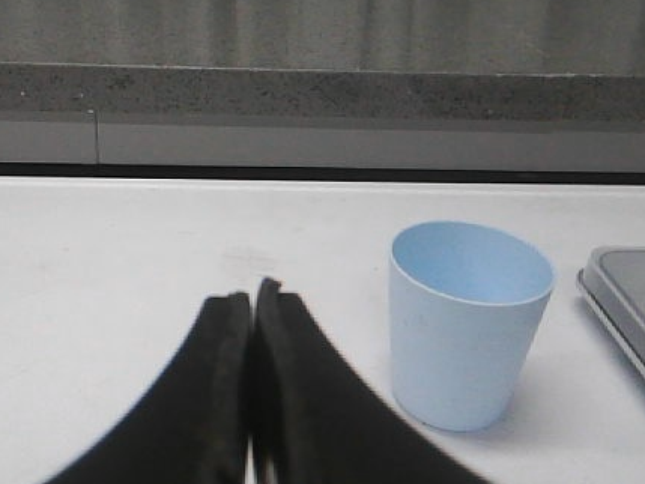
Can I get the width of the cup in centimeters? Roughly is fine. 7 cm
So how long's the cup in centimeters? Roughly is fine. 10 cm
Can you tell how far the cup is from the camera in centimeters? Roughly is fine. 32 cm
